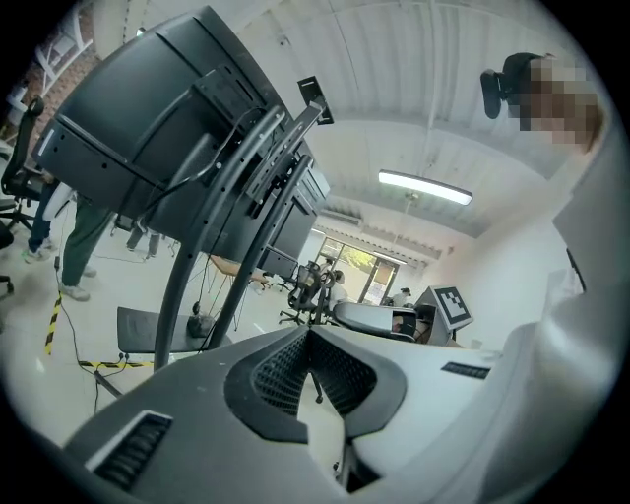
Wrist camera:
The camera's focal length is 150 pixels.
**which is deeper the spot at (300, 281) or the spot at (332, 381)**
The spot at (300, 281)

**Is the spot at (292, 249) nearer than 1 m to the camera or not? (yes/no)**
Yes

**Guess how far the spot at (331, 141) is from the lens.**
2.09 m

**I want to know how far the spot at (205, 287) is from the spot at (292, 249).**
2.18 m

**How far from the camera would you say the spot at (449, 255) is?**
3.17 m

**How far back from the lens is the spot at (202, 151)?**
0.32 m

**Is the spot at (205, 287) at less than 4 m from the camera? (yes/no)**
Yes

